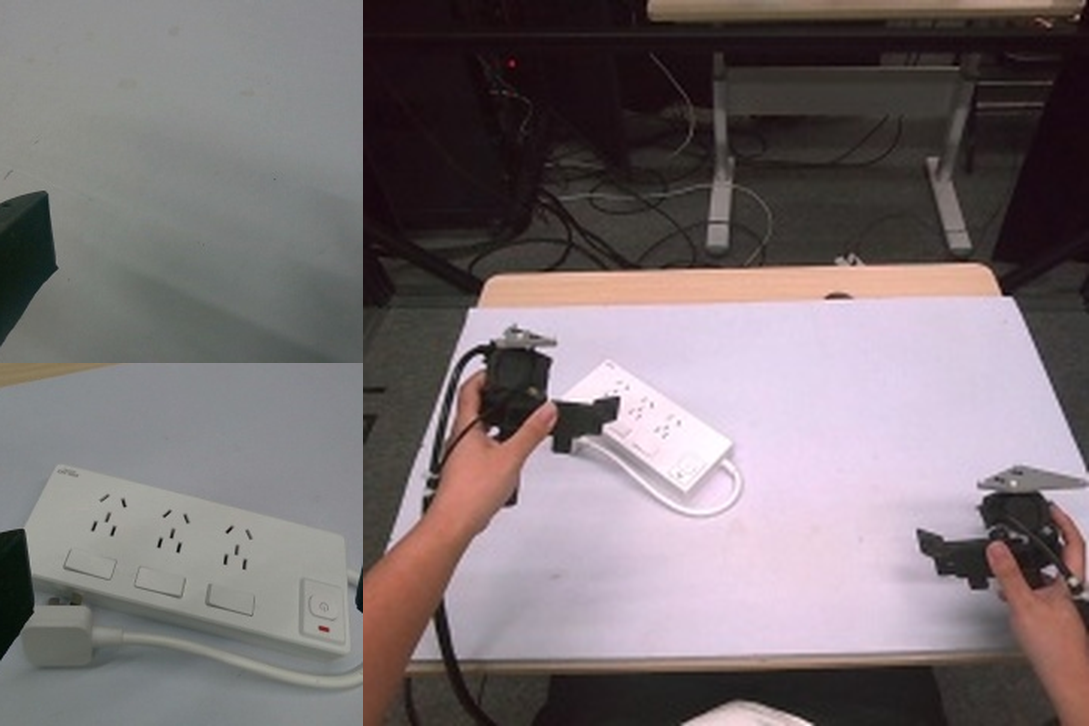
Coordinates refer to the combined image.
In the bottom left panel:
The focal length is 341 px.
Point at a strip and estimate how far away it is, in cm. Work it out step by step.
Position in the image: (193, 557)
Opposite edges: (28, 519), (346, 599)
Size in the image = √((346 − 28)² + (599 − 519)²) = 328 px
Physical size ≈ 20.9 cm
Distance from the camera = focal length × physical size ÷ size in the image = 341 × 20.9 ÷ 328 = 21.7 cm
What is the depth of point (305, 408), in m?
0.345
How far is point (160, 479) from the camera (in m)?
0.277
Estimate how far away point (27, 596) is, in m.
0.088
